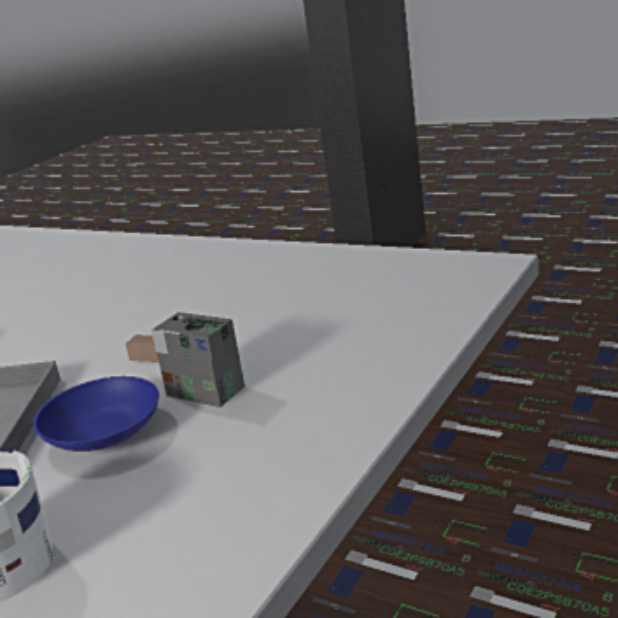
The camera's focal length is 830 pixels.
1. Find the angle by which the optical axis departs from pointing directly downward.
About 66 deg
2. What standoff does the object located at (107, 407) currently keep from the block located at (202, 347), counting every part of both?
About 1.8 centimetres
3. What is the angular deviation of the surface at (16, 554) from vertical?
About 2 deg
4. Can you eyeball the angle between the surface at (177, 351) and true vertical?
About 0 deg
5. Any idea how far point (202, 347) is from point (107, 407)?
About 12.9 centimetres
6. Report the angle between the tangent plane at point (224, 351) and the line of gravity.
About 0 deg
